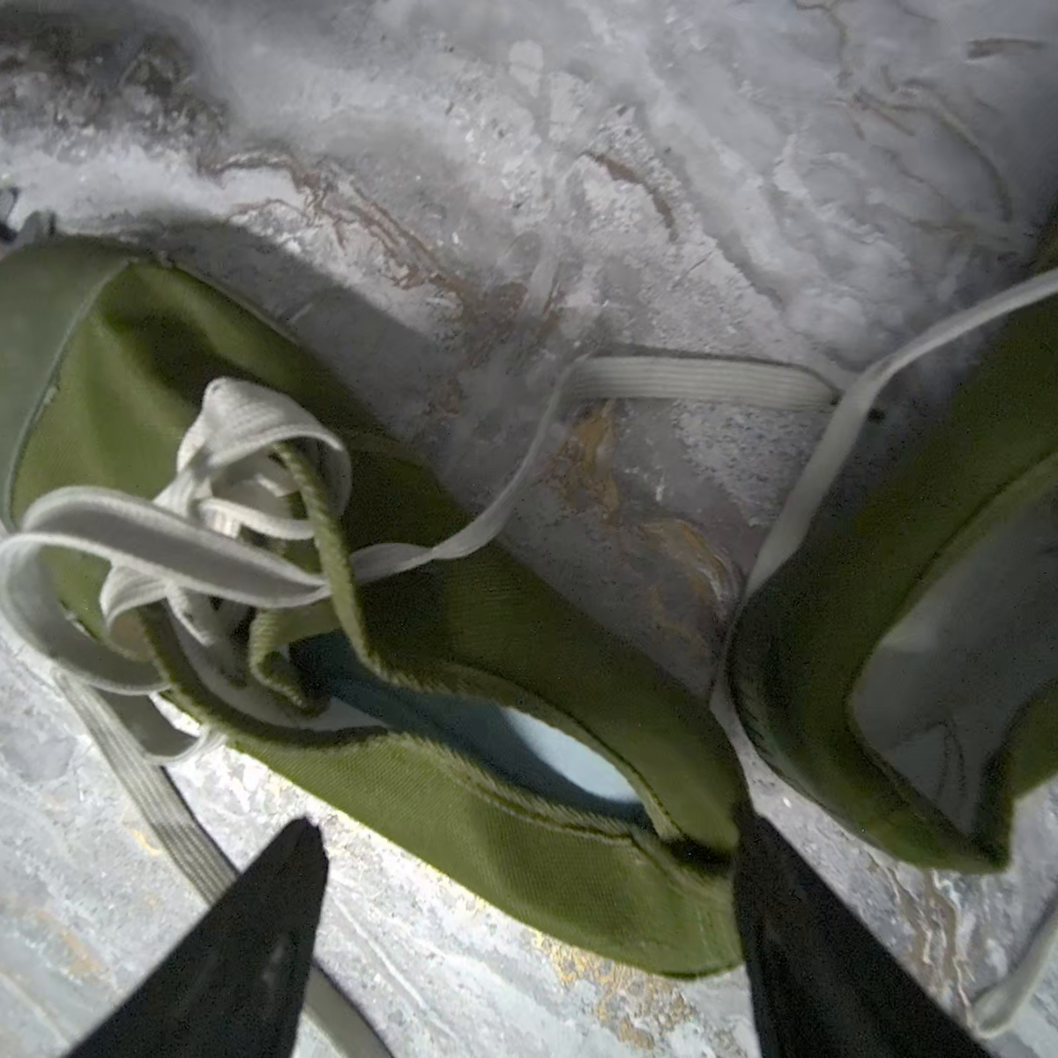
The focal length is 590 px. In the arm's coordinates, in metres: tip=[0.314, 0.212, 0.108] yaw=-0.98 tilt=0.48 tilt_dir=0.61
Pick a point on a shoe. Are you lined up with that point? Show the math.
Shoe: pixel (248, 567)
Where the gripper would land: (536, 690)
Offset right in the image ≈ -0.059 m
Offset up in the image ≈ 0.041 m
Image right, in the arm's axes = (cos(yaw), sin(yaw)) = (cos(-0.98), sin(-0.98)) = (0.557, -0.830)
Image up, in the arm's axes = (-sin(yaw), cos(yaw)) = (0.830, 0.557)
Move = offset right * image right + offset up * image up = -0.059 * (0.557, -0.830) + 0.041 * (0.830, 0.557) = (0.001, 0.072) m
Goal = tip + move = (0.314, 0.212) + (0.001, 0.072) = (0.315, 0.284) m
Length of the move = sqrt(0.001^2 + 0.072^2) = 0.072 m
Lined up (within 0.02 m)? 0.072 >= 0.02, so no
